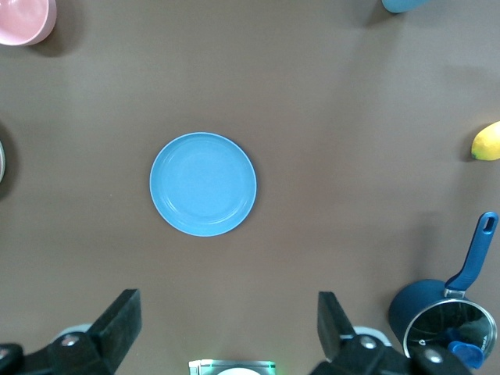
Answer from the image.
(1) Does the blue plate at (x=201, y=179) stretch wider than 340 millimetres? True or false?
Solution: false
